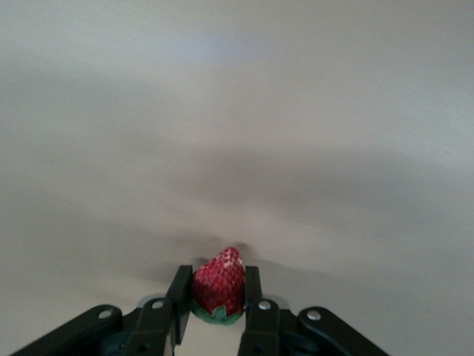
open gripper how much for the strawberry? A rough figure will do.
~26 millimetres
